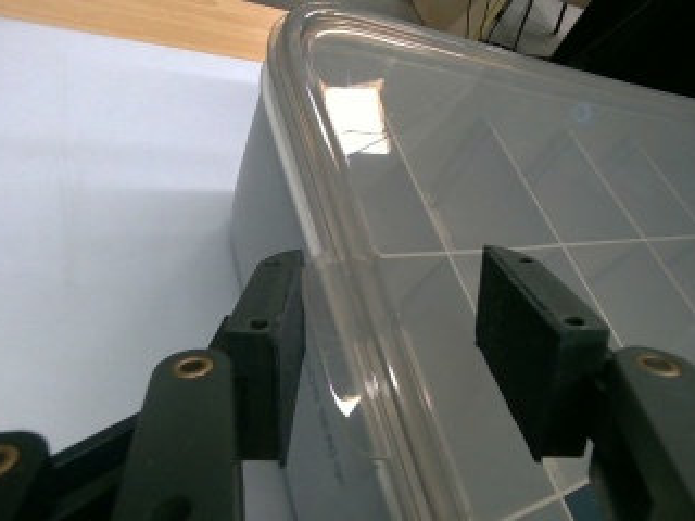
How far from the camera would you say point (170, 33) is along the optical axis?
280 millimetres

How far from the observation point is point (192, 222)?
0.640 ft

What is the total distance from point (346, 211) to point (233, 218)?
0.336 feet

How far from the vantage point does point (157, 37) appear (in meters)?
0.274

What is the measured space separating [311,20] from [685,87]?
1.374 metres

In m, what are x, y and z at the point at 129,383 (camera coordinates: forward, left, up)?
(0.152, 0.071, -0.040)

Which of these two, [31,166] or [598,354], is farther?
[31,166]

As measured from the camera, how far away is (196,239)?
191 mm

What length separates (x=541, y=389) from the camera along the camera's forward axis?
78mm

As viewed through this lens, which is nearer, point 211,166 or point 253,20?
point 211,166

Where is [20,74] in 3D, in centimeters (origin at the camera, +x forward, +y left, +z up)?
(20.2, 14.3, 8.1)

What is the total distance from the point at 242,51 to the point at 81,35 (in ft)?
0.317

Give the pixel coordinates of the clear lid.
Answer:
(535,185)

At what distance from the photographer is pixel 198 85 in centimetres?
24.3

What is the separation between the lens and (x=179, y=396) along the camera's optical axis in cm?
6.1

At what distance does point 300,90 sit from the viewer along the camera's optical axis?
11.8 cm

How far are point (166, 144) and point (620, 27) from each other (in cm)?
145.9

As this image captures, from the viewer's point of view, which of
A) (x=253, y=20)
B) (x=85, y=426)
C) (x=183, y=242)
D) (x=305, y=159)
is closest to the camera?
(x=305, y=159)
